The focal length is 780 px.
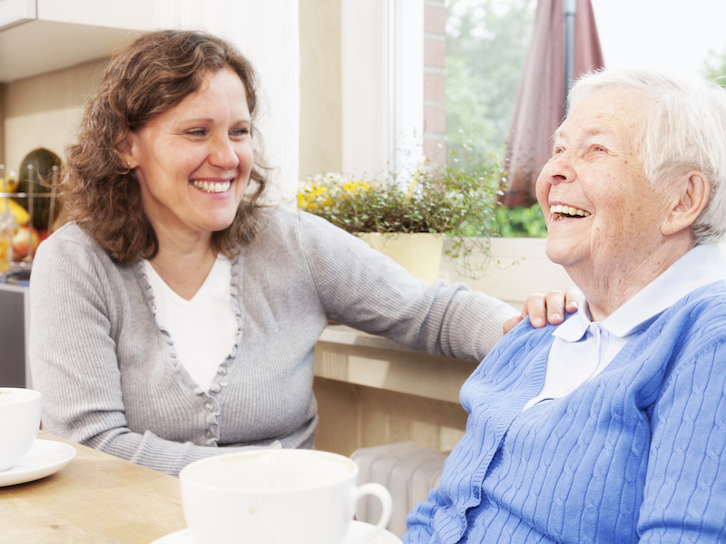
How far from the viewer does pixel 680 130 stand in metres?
0.87

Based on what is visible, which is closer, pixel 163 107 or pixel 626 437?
pixel 626 437

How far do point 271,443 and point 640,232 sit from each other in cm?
84

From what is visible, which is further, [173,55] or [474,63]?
[474,63]

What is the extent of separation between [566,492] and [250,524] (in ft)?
1.47

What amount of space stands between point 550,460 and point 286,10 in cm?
151

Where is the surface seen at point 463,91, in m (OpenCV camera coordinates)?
(0.28, -0.50, 2.13)

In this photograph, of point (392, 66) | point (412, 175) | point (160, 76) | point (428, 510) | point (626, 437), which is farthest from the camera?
point (392, 66)

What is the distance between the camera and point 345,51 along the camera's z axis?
2344 mm

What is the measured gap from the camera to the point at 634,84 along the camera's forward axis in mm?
920

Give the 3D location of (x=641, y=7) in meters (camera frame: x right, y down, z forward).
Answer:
(0.63, -0.60, 1.75)

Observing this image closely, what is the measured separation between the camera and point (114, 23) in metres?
2.30

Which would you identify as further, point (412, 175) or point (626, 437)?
point (412, 175)

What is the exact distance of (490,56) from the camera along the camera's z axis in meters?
2.05

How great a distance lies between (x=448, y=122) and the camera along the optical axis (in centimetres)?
218

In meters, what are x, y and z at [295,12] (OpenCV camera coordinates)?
(-0.18, -0.68, 2.02)

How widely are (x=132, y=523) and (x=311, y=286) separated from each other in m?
0.92

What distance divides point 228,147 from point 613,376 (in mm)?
936

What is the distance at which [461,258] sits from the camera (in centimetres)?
197

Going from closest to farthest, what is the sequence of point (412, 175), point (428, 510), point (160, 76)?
point (428, 510) < point (160, 76) < point (412, 175)

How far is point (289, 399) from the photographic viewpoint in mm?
1478

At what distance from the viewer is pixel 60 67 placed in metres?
2.90

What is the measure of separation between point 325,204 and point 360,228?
0.37 ft
